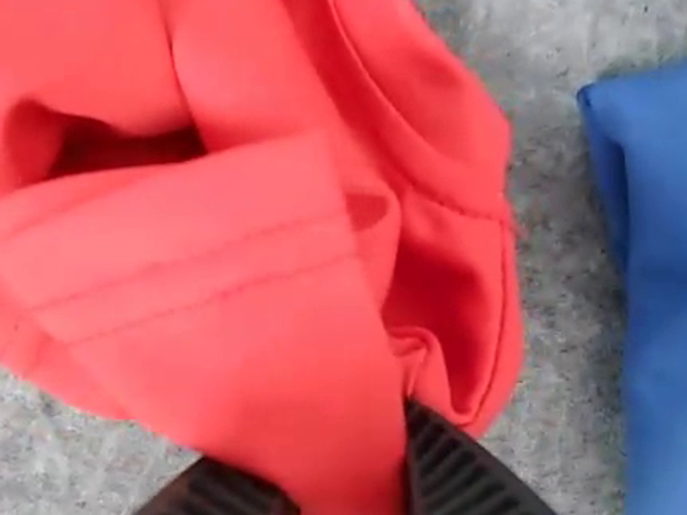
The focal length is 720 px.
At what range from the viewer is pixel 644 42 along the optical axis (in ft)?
0.58

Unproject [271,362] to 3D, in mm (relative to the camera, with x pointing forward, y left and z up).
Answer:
(101, 10, -15)

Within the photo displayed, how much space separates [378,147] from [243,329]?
70 mm

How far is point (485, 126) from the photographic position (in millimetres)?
154

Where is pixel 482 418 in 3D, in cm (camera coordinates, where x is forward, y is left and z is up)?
(15.9, -3.1, -3.6)

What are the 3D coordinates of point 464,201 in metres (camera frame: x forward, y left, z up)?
(0.156, -0.026, 0.012)

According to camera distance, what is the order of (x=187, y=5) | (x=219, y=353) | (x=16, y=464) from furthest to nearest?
(x=16, y=464) → (x=187, y=5) → (x=219, y=353)

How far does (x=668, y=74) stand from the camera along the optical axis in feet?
0.52

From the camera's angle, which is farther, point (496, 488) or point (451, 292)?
point (451, 292)

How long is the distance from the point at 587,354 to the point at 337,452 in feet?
0.34

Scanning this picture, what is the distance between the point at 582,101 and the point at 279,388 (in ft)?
0.33

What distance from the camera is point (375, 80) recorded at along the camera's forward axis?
15.5cm

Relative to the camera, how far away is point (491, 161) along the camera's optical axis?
15.5cm

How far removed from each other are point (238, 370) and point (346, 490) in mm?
30

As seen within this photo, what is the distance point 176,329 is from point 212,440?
0.02 meters

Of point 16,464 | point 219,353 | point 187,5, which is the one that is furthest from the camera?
point 16,464

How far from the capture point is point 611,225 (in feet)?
0.58

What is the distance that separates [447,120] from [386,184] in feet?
0.06

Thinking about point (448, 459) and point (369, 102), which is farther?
point (369, 102)

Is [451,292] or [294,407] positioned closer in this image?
[294,407]

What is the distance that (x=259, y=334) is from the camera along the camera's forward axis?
0.10m

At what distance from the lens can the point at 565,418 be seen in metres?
0.19

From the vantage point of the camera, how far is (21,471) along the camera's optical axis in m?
0.19
